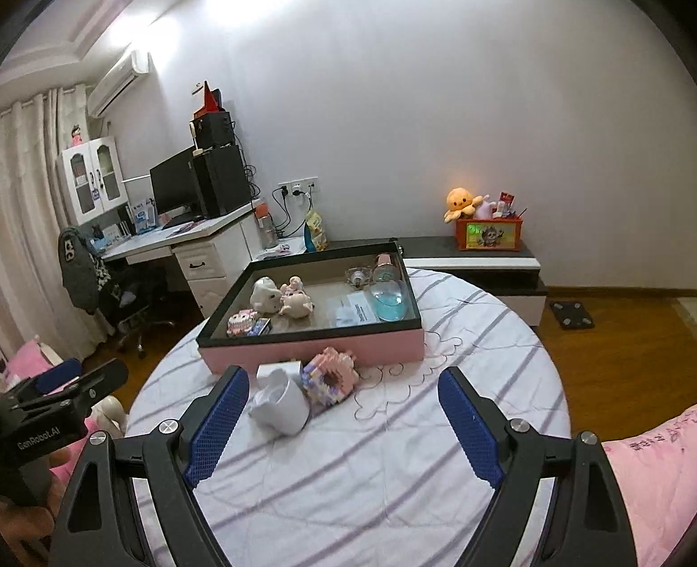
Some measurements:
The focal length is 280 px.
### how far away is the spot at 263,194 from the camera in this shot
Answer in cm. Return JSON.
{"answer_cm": 157}

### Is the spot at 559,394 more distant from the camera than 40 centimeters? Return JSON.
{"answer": false}

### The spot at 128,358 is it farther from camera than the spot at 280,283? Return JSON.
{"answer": true}

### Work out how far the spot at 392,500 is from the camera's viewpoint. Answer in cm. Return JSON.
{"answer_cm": 17}

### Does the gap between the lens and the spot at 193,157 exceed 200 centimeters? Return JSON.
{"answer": false}

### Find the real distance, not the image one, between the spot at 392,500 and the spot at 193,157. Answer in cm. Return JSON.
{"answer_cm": 155}

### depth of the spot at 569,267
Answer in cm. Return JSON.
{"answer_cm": 131}

